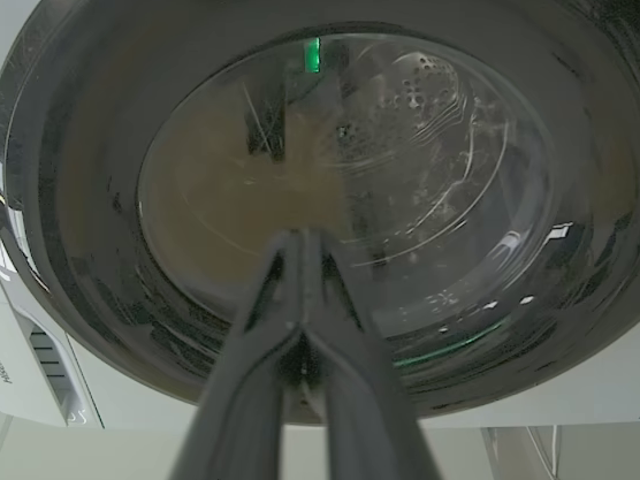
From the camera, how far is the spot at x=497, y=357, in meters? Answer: About 0.52 meters.
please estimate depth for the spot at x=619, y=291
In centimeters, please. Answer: About 45 centimeters.
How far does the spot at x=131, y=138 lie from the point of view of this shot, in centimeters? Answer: About 34 centimeters.
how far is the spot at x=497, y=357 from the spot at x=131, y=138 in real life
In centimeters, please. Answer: About 36 centimeters.
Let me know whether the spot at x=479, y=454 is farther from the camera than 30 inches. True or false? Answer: True.
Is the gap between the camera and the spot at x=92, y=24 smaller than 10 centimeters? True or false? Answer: False.
